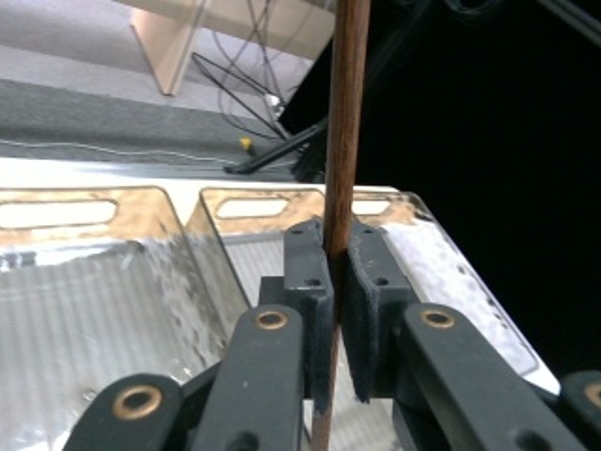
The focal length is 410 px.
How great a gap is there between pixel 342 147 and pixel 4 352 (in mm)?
296

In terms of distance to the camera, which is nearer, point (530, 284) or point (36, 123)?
point (530, 284)

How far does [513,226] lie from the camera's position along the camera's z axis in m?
1.20

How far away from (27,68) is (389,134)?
130.8cm

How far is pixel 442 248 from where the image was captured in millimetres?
545

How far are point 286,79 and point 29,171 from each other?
2.15 m

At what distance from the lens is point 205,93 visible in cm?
188.5

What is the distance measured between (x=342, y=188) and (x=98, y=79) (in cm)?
177.6

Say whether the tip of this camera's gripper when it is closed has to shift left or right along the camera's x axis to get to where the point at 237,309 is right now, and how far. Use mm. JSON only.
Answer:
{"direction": "left", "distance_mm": 57}

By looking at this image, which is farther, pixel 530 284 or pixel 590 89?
pixel 530 284

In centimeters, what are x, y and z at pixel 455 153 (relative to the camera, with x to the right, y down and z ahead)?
(49.5, -23.1, 130.8)

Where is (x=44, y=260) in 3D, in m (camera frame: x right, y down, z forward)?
(-0.208, 0.028, 0.325)

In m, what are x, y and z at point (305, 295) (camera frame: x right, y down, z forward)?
(0.001, 0.014, 0.079)

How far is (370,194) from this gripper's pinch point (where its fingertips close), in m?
0.43

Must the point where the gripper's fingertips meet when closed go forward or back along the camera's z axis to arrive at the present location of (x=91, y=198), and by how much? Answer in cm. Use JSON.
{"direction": "forward", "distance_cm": 19.8}

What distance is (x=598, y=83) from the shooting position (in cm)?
103.4

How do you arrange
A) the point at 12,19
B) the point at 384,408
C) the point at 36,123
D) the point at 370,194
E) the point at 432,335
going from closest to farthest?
1. the point at 432,335
2. the point at 384,408
3. the point at 370,194
4. the point at 36,123
5. the point at 12,19

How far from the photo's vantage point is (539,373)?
570 mm

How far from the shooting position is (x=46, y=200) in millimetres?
291

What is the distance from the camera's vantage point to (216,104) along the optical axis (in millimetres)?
1865

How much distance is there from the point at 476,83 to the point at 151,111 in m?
1.15

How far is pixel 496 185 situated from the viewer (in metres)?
1.23

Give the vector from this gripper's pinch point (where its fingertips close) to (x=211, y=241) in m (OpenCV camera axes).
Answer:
(-0.082, 0.006, 0.226)

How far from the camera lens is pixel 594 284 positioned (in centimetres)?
106.9

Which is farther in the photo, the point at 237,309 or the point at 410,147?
the point at 410,147

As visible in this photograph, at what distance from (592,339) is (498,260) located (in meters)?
0.30

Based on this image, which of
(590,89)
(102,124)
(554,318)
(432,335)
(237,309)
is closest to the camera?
(432,335)
